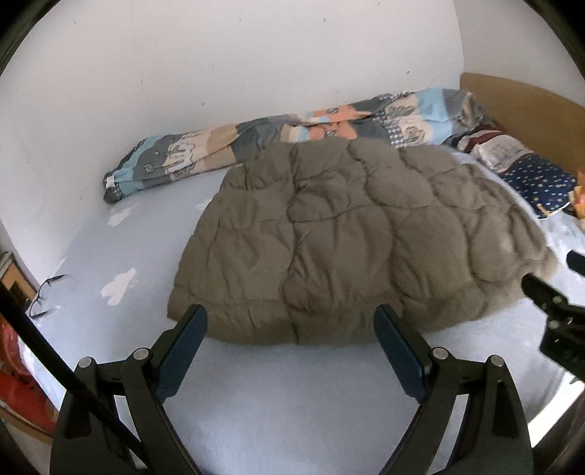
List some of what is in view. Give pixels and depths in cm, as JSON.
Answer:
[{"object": "olive puffer jacket", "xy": [347, 237], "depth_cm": 20.5}]

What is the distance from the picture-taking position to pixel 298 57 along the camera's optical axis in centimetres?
86.0

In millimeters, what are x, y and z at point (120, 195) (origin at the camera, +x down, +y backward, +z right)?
(-206, -737, -721)

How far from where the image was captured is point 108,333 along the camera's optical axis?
0.254m

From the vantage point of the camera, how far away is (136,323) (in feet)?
0.880

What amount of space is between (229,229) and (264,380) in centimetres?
17.2

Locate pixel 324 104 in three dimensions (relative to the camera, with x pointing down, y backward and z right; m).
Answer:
(-0.749, -1.030, 0.180)

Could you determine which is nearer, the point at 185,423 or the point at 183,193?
the point at 185,423

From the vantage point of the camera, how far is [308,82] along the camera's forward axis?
953mm

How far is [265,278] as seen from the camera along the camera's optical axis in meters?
0.204

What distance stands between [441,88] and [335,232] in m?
0.934

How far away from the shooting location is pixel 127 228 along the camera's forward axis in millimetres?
523

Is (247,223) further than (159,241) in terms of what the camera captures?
No

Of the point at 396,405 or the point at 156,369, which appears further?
the point at 396,405

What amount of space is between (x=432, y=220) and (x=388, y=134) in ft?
1.990

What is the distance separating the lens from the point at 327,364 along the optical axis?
20.4 cm

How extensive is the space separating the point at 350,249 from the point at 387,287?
0.047 metres

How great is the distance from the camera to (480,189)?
25.8 centimetres
